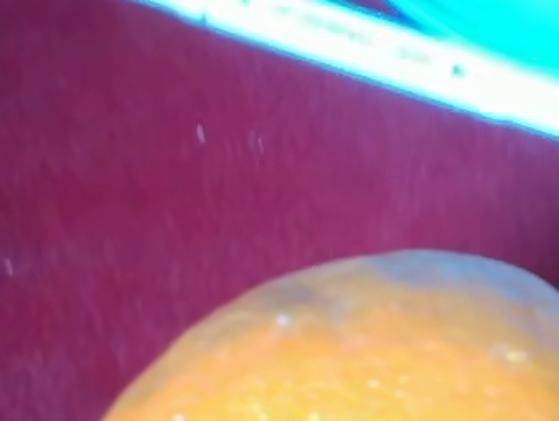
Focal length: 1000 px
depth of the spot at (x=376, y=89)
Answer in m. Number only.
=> 0.286
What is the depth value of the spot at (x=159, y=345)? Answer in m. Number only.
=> 0.289
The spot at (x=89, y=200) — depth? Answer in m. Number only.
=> 0.291
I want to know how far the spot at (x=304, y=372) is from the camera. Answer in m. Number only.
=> 0.083
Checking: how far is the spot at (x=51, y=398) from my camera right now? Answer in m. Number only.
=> 0.291
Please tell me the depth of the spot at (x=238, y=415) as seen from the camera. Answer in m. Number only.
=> 0.081
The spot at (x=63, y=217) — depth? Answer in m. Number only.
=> 0.291
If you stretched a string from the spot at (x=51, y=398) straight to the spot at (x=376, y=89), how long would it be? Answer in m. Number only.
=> 0.127
